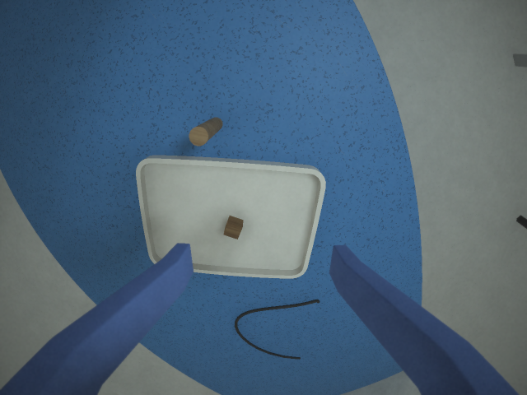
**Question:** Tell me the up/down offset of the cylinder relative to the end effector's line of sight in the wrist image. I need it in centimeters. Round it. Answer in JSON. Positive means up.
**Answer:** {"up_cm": 7}

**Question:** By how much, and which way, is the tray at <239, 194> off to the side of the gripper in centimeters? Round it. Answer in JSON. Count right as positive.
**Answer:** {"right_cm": -3}

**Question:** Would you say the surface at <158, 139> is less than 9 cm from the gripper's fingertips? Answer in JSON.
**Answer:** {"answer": false}

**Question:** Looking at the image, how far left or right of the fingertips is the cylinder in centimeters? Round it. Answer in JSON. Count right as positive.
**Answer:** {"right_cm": -5}

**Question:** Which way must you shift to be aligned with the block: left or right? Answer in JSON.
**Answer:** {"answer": "left"}

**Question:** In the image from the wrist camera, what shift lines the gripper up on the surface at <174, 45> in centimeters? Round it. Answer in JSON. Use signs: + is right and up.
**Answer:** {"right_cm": -10, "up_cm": 18}

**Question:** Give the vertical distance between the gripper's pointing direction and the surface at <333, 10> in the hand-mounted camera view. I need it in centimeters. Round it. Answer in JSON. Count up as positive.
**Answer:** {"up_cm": 23}

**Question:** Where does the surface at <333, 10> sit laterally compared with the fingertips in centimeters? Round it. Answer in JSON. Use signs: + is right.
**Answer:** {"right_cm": 9}

